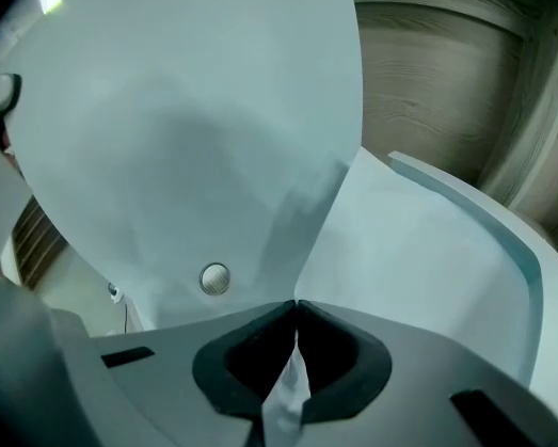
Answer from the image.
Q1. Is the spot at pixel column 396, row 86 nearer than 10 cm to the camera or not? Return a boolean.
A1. False

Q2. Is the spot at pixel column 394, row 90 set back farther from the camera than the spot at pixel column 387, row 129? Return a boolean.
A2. False

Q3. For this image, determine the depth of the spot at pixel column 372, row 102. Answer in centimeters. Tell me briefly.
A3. Close to 22.7 cm.

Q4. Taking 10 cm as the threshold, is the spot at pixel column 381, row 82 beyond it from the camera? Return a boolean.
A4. True

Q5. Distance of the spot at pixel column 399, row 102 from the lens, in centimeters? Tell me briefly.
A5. Around 19.6 cm.

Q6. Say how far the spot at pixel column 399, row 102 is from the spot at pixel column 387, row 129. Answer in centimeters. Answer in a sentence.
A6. I get 5.6 cm.

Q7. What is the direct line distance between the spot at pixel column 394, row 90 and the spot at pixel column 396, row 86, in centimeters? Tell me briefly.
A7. 0.7 cm or so.

